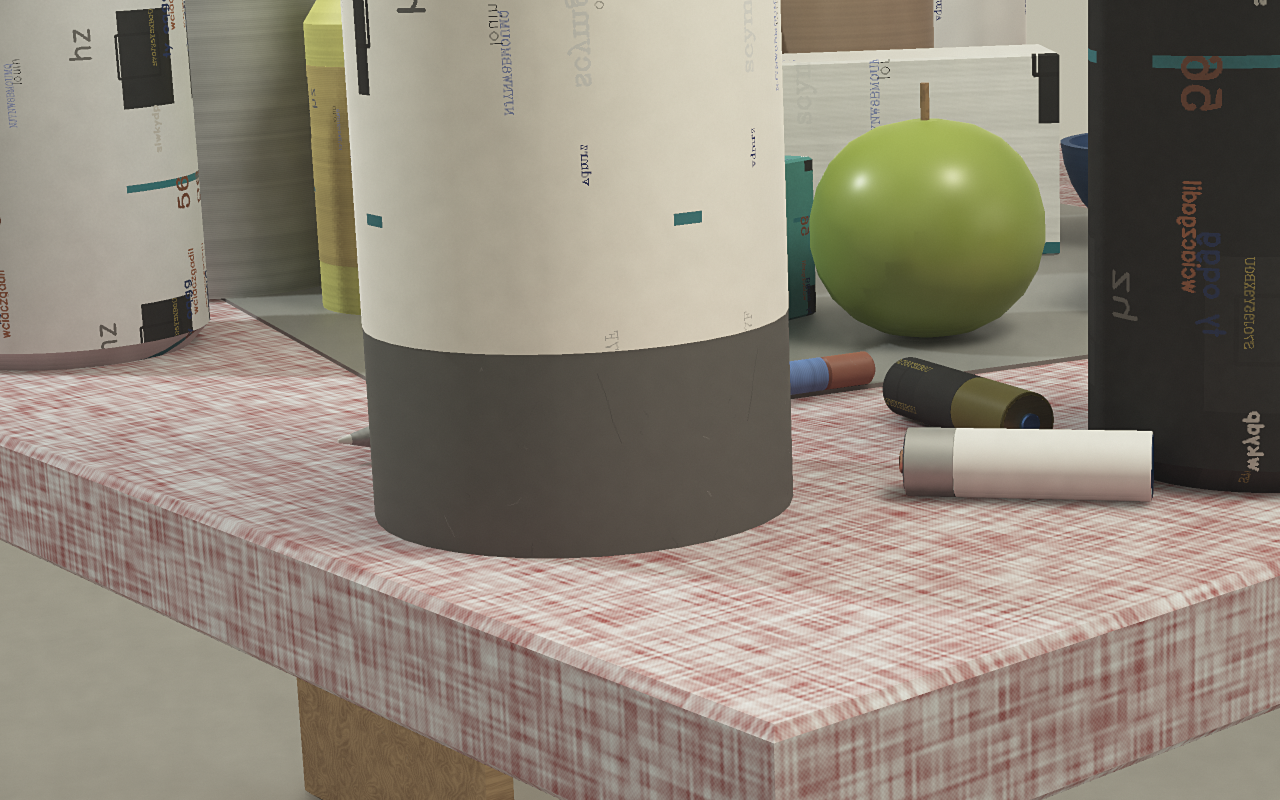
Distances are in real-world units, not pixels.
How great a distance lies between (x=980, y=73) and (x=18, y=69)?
31.5 centimetres

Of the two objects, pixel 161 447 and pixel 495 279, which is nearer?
pixel 495 279

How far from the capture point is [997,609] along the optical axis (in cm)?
40.2

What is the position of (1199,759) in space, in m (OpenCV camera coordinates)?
(0.576, 0.370, 2.379)

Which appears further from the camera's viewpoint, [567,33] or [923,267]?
[923,267]

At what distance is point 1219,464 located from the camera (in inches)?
18.39

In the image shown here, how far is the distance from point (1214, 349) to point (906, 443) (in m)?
0.064

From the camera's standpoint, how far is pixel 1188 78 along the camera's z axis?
455mm

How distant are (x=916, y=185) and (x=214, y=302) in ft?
0.859

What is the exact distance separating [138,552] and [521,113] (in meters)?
0.155

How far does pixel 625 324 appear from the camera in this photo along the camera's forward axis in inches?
17.18

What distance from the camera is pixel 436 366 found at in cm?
44.6

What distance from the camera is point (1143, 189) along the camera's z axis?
46.7 centimetres

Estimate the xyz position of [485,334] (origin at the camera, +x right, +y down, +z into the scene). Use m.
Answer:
(-0.029, -0.012, 0.438)

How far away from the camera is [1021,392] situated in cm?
50.8

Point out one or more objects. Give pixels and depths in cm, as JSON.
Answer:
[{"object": "battery", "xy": [1028, 463], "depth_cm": 46.7}]

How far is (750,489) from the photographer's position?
0.459m

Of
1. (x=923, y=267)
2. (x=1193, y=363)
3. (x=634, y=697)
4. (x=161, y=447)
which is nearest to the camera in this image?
(x=634, y=697)
